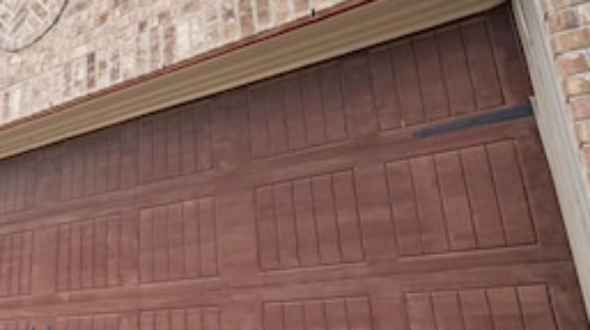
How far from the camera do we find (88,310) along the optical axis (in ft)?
8.67

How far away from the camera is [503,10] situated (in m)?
2.54

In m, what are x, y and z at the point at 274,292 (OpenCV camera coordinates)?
(-0.12, 0.60, 2.40)

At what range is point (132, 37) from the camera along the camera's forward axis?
2.76m

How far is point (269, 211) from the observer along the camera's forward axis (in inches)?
99.6

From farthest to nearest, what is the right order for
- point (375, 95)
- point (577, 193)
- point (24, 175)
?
point (24, 175), point (375, 95), point (577, 193)

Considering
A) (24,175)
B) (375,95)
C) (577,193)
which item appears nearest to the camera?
(577,193)

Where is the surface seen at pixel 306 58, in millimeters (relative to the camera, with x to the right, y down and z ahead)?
(7, -524, 2704)

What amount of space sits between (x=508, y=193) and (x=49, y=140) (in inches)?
102

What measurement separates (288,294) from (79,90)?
5.43ft

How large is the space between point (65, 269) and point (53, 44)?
1.44 meters

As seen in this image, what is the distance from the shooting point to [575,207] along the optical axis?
2.12 meters

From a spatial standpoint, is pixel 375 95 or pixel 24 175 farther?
pixel 24 175

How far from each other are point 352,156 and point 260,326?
89cm

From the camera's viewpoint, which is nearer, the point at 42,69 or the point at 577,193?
the point at 577,193

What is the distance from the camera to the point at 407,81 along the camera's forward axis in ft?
8.40

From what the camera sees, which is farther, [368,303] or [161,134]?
[161,134]

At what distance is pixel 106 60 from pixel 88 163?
0.68 metres

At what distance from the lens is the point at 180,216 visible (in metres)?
2.68

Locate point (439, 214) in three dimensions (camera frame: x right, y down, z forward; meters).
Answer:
(0.53, 0.21, 2.31)

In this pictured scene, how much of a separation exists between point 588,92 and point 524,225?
0.53m

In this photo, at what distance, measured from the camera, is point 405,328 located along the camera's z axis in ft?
7.21

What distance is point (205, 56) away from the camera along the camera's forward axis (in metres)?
2.58
